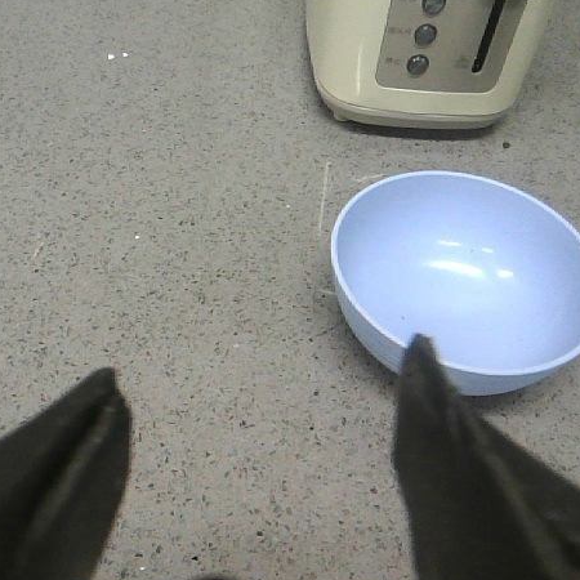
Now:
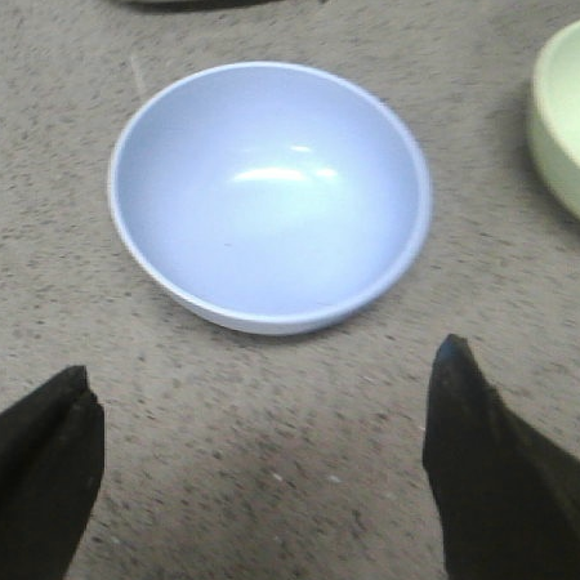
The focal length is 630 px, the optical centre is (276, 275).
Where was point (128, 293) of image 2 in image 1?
[311, 339]
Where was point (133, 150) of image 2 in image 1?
[348, 220]
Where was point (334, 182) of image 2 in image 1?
[507, 284]
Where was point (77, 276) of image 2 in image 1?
[272, 316]
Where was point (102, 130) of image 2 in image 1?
[307, 211]
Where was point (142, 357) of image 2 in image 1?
[317, 392]
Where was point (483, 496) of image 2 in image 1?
on the gripper
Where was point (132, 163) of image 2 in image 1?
[345, 230]
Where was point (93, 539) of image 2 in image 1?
[257, 531]
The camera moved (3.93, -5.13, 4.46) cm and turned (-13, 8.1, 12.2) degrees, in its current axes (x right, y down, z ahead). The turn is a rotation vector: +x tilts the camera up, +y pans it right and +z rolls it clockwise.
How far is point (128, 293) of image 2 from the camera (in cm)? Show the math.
In image 1: (311, 339)
Lens distortion: small
Corrected for the turn = (311, 339) rotated by (13, -8.1, -12.2) degrees = (220, 197)
Disparity in y = 197 − 293 = -96 px
Pixels from centre = 197 − 275 = -78 px
Depth = (focal length × move down − pixels from centre × move ahead) ÷ disparity = (630 × (-5.13) − (-78) × 4.46) ÷ (-96) = (-3231.9 − (-347.88)) ÷ (-96) = -2884.02 ÷ (-96) = 30.0 cm
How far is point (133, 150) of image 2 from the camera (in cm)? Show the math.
In image 1: (348, 220)
Lens distortion: small
Corrected for the turn = (348, 220) rotated by (13, -8.1, -12.2) degrees = (231, 67)
Disparity in x = 231 − 133 = 98 px
Pixels from centre = 231 − 276 = -45 px
Depth = (focal length × move right − pixels from centre × move ahead) ÷ disparity = (630 × 3.93 − (-45) × 4.46) ÷ 98 = (2475.9 − (-200.7)) ÷ 98 = 2676.6 ÷ 98 = 27.3 cm
